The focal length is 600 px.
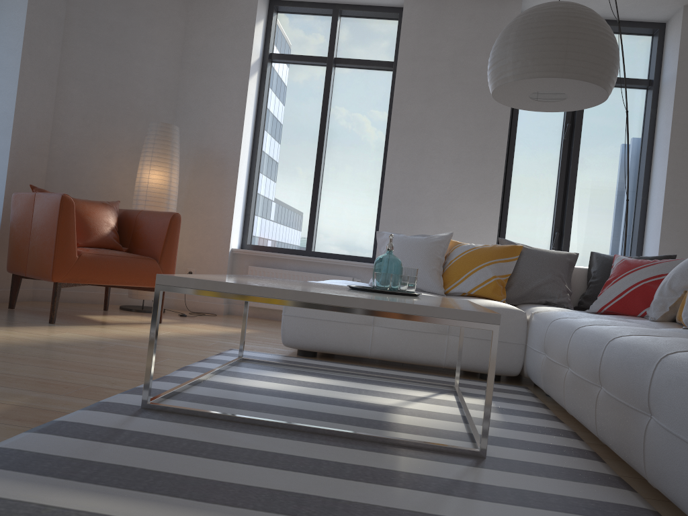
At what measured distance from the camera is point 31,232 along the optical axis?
381 cm

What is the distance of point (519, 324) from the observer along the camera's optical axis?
3206 mm

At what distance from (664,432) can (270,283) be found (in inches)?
51.1

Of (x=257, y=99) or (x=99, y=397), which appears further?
(x=257, y=99)

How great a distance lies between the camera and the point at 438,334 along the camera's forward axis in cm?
325

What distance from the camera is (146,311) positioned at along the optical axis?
478 cm

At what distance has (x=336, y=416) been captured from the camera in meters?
2.09

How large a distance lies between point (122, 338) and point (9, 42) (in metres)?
2.56

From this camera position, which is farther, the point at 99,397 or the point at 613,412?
the point at 99,397

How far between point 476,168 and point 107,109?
316 cm

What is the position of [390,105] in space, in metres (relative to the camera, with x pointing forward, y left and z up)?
(5.51, -0.43, 1.41)

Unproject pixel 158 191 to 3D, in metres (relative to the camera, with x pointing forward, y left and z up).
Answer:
(4.80, 1.50, 0.53)

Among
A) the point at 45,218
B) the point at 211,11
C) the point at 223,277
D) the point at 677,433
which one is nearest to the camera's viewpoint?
the point at 677,433

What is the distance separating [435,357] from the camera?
128 inches

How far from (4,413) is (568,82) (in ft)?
8.25

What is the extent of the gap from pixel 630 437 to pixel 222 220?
4.20 metres

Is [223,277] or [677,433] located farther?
[223,277]

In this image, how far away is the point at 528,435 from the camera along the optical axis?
212 cm

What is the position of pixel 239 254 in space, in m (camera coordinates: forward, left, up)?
(5.44, 0.95, 0.03)

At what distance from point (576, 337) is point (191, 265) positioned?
3.78 m

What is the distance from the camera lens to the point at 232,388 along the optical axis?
235cm

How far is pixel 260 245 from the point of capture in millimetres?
5612

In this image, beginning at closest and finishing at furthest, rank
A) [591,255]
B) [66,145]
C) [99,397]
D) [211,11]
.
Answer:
[99,397] < [591,255] < [66,145] < [211,11]
